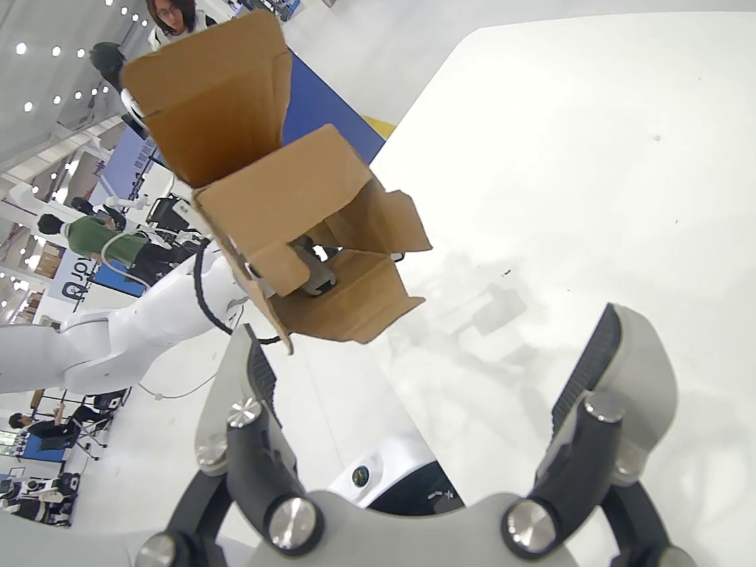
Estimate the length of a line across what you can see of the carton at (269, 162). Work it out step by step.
Physical span ≈ 15.8 cm
Edge pixels: (181, 40), (387, 327)
Span in pixels = sqrt((387 - 181)^2 + (327 - 40)^2) = 353 px
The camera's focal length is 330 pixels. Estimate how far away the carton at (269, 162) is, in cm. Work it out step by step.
Distance = focal length * physical span / span in pixels = 330 * 15.8 / 353 = 14.8 cm
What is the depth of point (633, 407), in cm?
7.5
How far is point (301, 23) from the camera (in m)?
5.218
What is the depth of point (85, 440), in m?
4.187
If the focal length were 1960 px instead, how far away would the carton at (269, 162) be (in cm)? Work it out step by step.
Distance = focal length * physical span / span in pixels = 1960 * 15.8 / 353 = 87.7 cm
